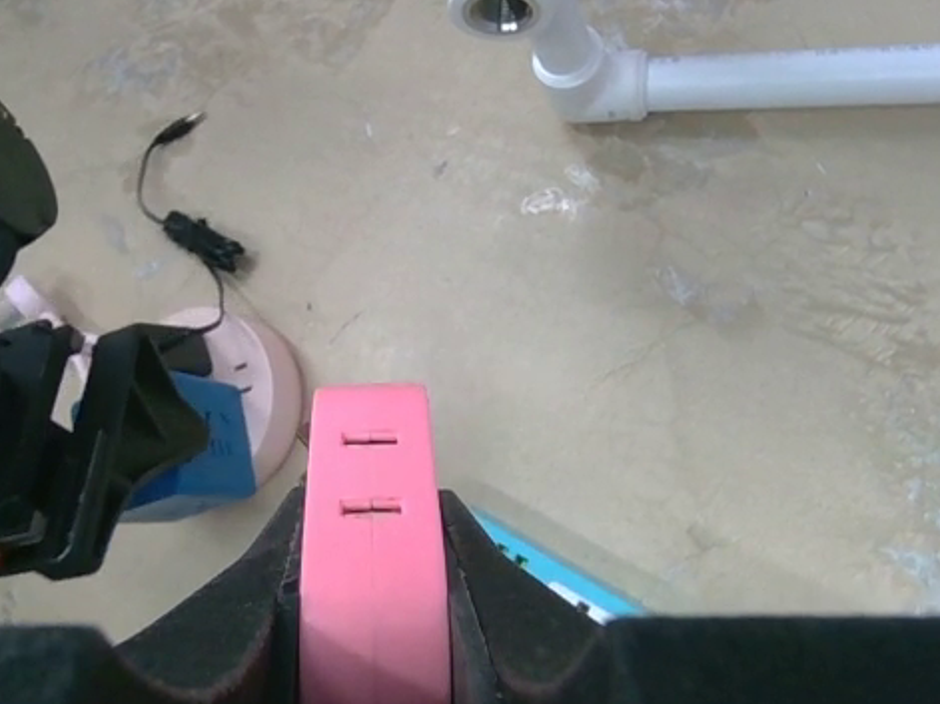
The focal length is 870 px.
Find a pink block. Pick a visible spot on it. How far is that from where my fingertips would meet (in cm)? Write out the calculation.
Where the fingertips would meet: at (376, 501), depth ≈ 14.8 cm
Pink block: at (374, 563), depth ≈ 10.1 cm
Forward = object depth − fingertip depth = 10.1 − 14.8 = -4.7 cm
Right of the fingertips ≈ 0.0 cm
Down from the fingertips ≈ -0.1 cm
Total distance = √(forward² + right² + down²) = √((-4.7)² + 0.0² + (-0.1)²) = 4.7 cm
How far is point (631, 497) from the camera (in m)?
0.39
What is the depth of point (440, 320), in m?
0.45
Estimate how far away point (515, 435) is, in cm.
41.8
